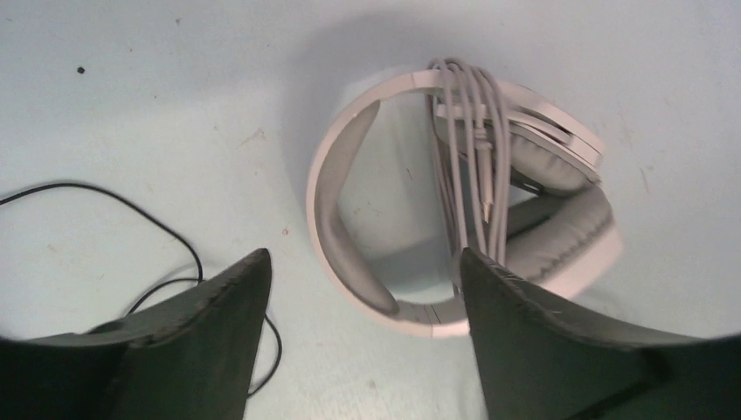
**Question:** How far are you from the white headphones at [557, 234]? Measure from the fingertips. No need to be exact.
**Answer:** 130 mm

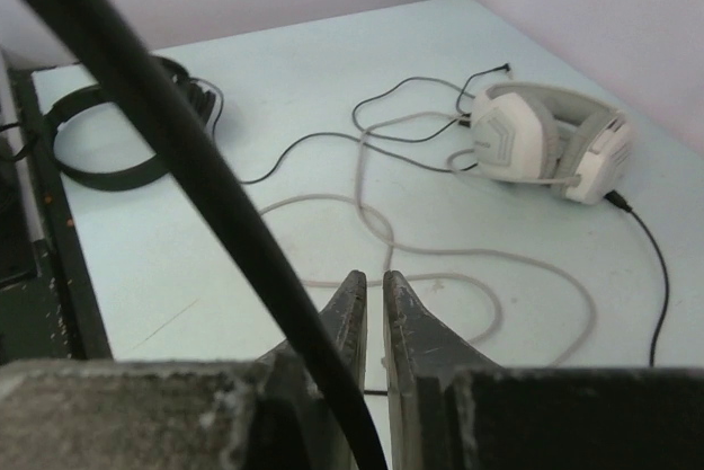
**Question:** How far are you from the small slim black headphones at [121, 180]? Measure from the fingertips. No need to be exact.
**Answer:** 416 mm

